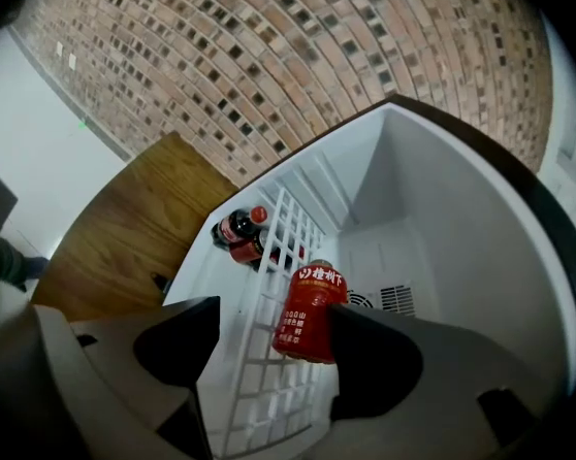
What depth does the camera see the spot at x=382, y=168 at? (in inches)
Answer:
8.4 in
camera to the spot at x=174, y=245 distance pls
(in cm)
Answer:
32.5 cm
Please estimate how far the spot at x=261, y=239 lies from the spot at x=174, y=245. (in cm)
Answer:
22.3 cm
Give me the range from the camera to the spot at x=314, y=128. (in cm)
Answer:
55.5 cm
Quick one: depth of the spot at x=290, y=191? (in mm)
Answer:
281 mm
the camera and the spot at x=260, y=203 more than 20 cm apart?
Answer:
yes
